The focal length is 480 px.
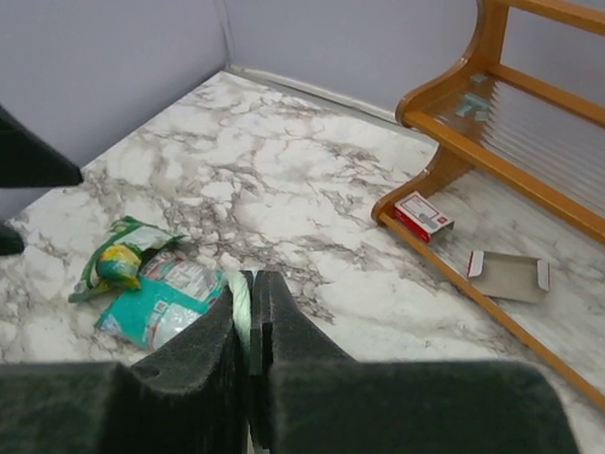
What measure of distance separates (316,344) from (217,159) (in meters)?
0.710

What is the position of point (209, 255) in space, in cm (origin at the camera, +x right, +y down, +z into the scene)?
(-12.6, 3.8, 63.7)

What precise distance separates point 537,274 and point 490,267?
47 mm

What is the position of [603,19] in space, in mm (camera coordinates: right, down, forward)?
(212, -146, 341)

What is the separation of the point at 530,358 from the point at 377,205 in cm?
23.7

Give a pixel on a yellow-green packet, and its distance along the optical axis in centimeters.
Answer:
(117, 261), 55.2 centimeters

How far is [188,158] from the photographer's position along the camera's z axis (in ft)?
2.576

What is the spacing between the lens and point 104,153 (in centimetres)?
83.1

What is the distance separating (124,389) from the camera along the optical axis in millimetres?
33

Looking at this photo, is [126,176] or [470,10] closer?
[470,10]

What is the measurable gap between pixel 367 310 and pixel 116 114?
1.962 ft

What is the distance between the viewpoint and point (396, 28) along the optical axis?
2.230ft

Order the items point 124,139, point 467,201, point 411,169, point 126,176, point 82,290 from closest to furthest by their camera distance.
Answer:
point 82,290 < point 467,201 < point 411,169 < point 126,176 < point 124,139

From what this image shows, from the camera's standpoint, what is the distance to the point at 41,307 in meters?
0.620

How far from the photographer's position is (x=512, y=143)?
1.575ft

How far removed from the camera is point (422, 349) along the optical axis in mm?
509

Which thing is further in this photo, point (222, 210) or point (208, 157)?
point (208, 157)

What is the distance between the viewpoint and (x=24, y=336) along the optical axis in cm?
59.2
